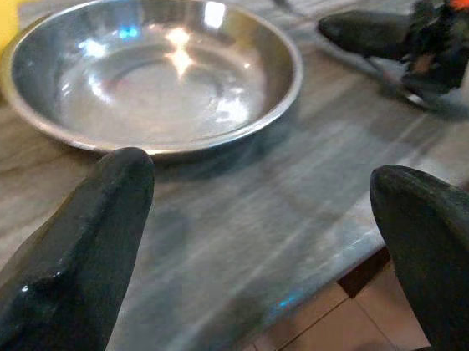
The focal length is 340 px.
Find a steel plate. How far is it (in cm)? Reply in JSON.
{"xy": [152, 74], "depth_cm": 21.1}
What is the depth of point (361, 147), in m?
0.190
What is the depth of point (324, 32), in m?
0.252
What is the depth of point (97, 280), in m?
0.065
